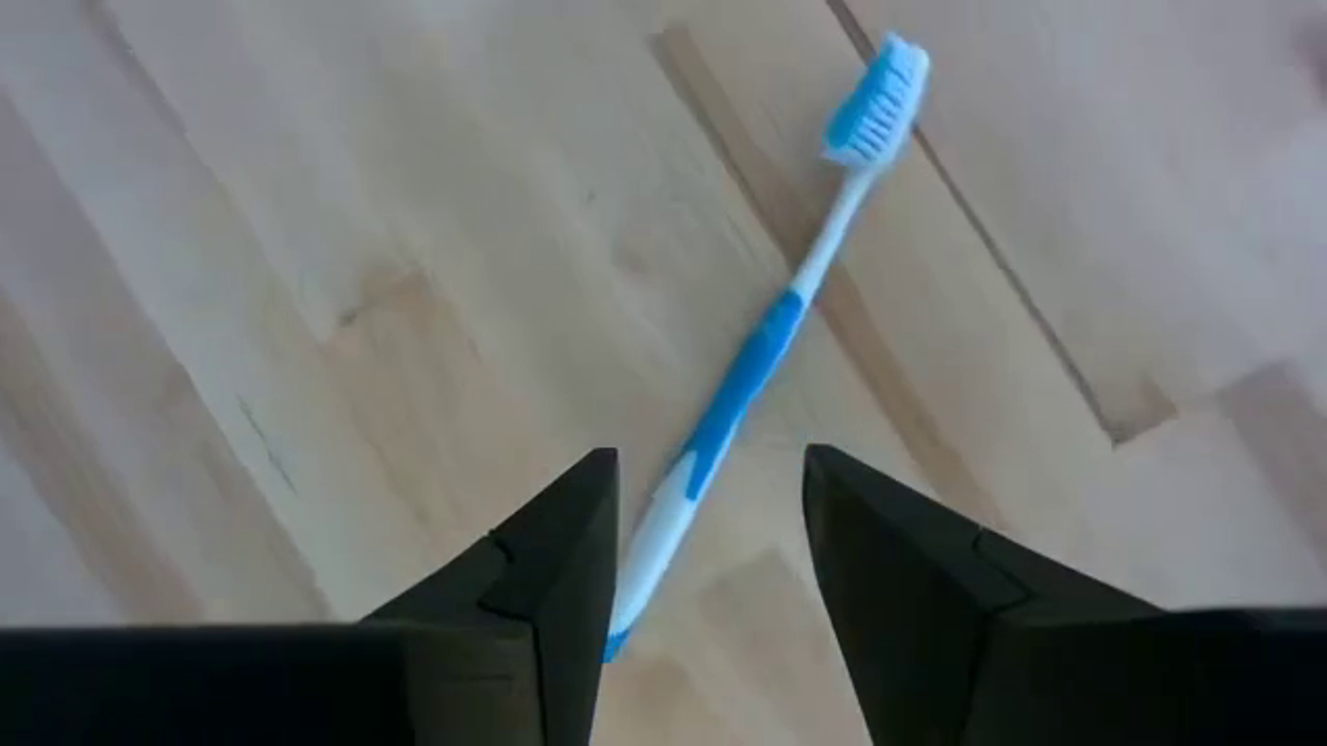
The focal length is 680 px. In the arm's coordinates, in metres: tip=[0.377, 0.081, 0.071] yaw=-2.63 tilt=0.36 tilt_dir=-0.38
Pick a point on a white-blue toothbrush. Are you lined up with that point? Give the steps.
White-blue toothbrush: pixel (867, 131)
Spot straight below the gripper: (763, 412)
Gap right in the picture ≈ 0.025 m
Gap up in the picture ≈ 0.071 m
Picture right, in the arm's axes = (cos(yaw), sin(yaw)) = (cos(-2.63), sin(-2.63)) = (-0.872, -0.490)
Picture up, in the arm's axes = (-sin(yaw), cos(yaw)) = (0.490, -0.872)
Move = gap right × picture right + gap up × picture up = 0.025 × (-0.872, -0.490) + 0.071 × (0.490, -0.872) = (0.013, -0.074) m
Goal = tip + move = (0.377, 0.081) + (0.013, -0.074) = (0.390, 0.007) m
Length of the move = √(0.013² + (-0.074)²) = 0.075 m
Lined up (within 0.02 m)? 0.075 ≥ 0.02, so no
